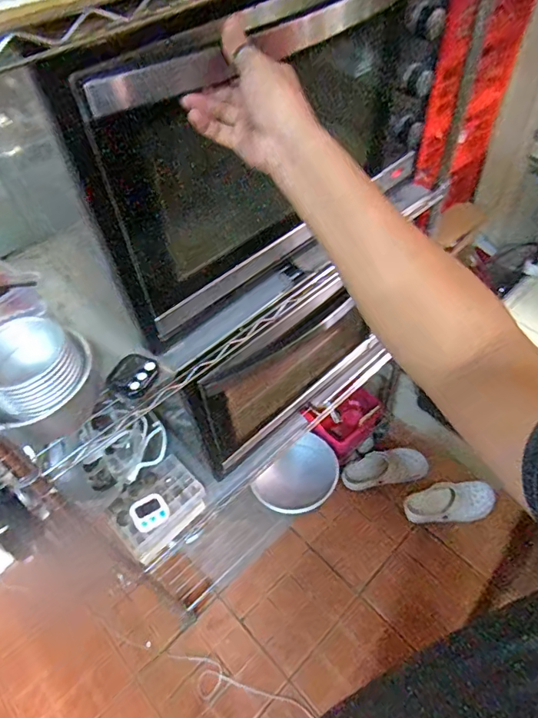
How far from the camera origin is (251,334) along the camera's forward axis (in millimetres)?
731

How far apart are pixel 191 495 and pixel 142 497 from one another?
10.0 cm

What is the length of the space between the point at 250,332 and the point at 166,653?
1185 millimetres

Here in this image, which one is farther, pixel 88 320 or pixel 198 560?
pixel 198 560

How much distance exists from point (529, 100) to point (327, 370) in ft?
2.769

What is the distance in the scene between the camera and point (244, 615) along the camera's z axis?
4.599 ft

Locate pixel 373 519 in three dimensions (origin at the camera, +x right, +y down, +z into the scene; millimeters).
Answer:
(351, 541, 1571)

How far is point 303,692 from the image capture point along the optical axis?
132.0 cm

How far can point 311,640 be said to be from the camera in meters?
1.395

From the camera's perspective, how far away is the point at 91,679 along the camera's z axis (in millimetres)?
1374

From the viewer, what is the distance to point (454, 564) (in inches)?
57.99

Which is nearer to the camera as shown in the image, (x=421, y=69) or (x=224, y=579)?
(x=421, y=69)

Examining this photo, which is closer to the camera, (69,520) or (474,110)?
(69,520)

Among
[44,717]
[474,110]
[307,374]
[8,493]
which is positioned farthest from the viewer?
[44,717]

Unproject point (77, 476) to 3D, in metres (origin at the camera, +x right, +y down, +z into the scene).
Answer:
(-0.400, 0.244, 0.970)

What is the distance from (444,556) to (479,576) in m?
0.109

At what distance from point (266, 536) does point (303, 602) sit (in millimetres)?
224

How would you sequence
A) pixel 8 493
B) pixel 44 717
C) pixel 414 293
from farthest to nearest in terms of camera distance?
pixel 44 717
pixel 8 493
pixel 414 293

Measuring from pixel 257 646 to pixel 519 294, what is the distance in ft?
4.053

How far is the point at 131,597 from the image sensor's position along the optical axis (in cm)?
149.5

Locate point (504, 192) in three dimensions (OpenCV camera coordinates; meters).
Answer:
(0.735, -0.519, 1.452)

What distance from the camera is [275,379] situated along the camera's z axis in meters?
1.066

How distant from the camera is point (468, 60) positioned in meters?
0.769
